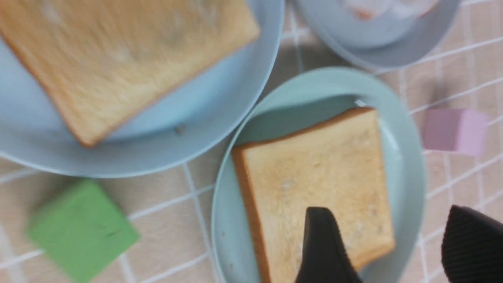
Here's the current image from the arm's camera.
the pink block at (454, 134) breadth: 3.6 centimeters
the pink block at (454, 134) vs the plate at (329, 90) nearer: the plate
